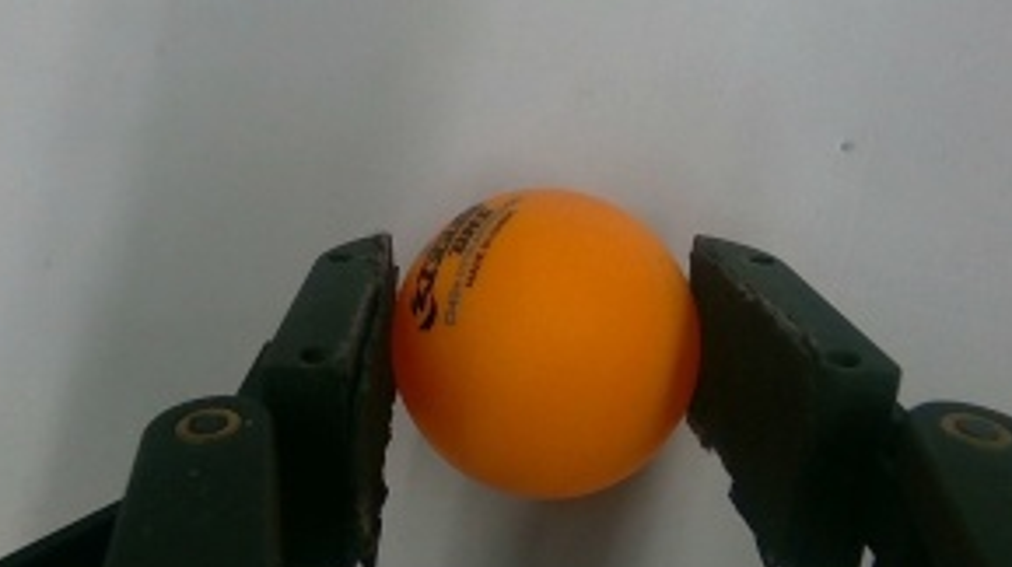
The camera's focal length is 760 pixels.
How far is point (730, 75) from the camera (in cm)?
12.3
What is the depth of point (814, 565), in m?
0.072
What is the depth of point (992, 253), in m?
0.118
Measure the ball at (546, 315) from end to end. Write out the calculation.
Physical size: about 3.4 cm
Opposite edges: (546, 190), (546, 498)
Apparent size = 498 - 190 = 308 px
